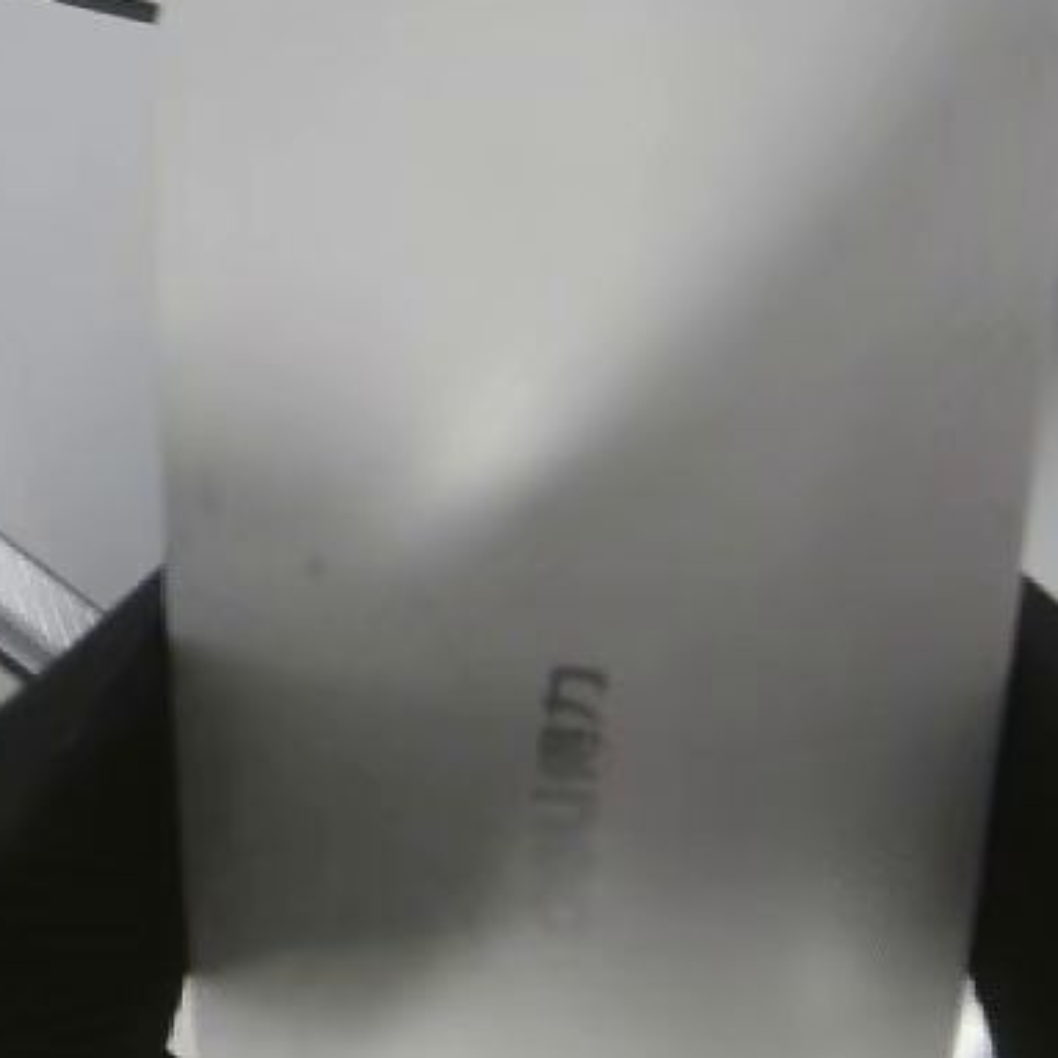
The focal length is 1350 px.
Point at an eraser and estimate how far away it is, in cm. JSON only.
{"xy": [609, 440], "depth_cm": 8.8}
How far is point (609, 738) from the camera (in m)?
0.092
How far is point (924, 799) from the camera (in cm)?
9.8
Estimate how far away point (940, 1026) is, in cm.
10.4
